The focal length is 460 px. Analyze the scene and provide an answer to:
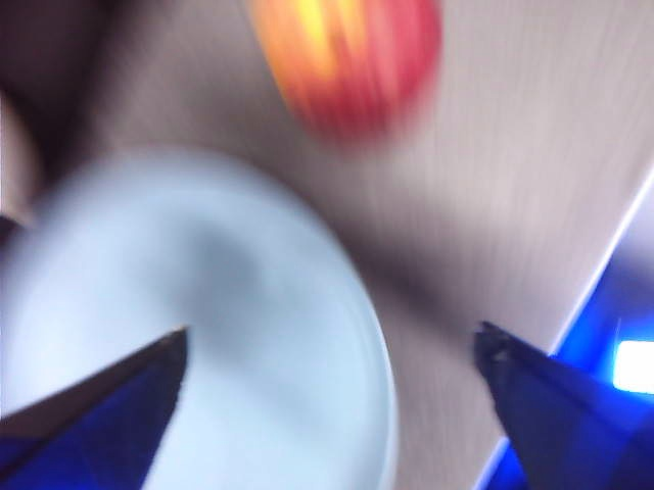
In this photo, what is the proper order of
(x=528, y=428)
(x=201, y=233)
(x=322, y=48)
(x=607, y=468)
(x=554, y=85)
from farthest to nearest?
(x=201, y=233), (x=554, y=85), (x=322, y=48), (x=528, y=428), (x=607, y=468)

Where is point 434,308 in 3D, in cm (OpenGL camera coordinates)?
(4.6, -2.9, -21.4)

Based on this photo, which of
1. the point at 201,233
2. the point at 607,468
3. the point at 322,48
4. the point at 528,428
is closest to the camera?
the point at 607,468

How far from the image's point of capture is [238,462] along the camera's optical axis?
226 millimetres

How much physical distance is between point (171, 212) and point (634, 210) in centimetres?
21.7

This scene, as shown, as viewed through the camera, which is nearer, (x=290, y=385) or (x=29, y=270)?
(x=290, y=385)

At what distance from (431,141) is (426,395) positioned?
120 mm

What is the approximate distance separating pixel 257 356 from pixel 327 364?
3.6 centimetres

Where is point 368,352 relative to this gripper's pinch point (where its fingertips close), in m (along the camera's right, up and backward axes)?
(0.015, -0.021, -0.074)

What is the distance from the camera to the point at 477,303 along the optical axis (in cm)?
21.3

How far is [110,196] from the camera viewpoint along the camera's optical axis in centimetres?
26.0

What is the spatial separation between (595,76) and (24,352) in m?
0.312

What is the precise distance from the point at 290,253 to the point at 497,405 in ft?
0.486

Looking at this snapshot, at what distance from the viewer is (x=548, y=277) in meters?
0.206

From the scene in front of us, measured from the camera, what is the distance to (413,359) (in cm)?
21.2

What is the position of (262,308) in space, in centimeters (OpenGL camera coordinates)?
(-3.6, -3.1, -22.8)

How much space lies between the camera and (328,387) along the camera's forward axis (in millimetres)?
215

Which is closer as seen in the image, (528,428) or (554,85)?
(528,428)

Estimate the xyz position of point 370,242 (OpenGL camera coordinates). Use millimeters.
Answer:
(17, 2, -225)

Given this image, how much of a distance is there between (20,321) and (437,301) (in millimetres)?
218

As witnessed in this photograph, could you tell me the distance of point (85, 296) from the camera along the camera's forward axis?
251 mm

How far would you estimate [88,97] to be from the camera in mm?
276

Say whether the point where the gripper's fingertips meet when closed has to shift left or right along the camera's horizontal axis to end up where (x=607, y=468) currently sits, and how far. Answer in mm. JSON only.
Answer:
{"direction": "right", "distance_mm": 34}

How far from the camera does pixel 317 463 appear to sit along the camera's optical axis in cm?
21.5

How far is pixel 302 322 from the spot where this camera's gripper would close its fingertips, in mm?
90

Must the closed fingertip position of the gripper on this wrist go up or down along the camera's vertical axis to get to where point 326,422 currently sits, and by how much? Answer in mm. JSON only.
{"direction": "down", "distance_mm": 55}

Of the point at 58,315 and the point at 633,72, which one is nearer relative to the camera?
the point at 633,72
